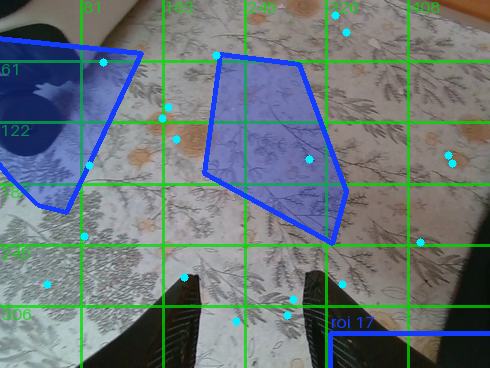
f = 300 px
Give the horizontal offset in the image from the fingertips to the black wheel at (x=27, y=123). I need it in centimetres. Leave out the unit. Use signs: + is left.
+19.5
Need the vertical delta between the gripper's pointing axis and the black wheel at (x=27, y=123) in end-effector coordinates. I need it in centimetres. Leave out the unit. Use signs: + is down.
-0.5
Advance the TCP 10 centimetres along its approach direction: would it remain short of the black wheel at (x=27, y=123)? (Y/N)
Y.
